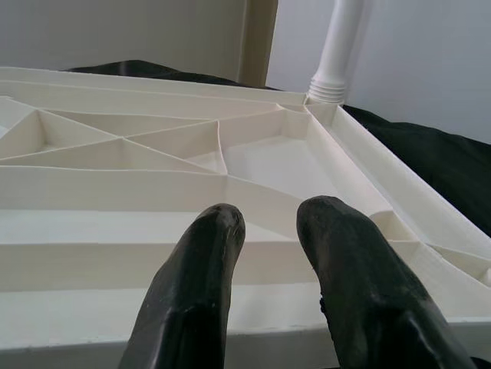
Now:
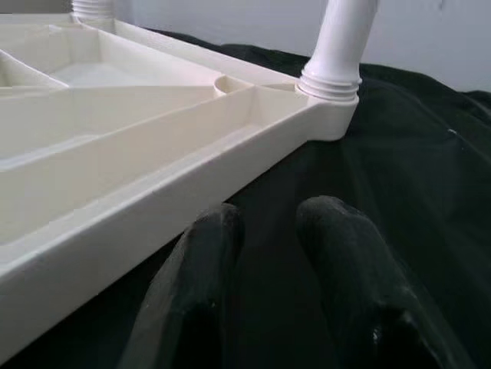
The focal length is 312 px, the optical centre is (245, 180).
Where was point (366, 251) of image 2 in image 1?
on the gripper
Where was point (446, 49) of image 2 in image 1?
out of view
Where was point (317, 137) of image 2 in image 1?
out of view
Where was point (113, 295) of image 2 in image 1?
out of view
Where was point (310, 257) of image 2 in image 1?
on the gripper
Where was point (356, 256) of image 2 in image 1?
on the gripper
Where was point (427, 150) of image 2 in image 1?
out of view
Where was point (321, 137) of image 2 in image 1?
out of view
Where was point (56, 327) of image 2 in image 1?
out of view
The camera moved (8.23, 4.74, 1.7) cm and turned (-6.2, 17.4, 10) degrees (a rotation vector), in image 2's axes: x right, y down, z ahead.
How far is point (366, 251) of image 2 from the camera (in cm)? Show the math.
Same point in image 1: it moves with the camera, so can't triangulate
Estimated depth ≈ 6.4 cm
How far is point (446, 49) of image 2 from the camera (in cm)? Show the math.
Same point in image 1: out of view, so can't triangulate
Estimated depth ≈ 40.7 cm
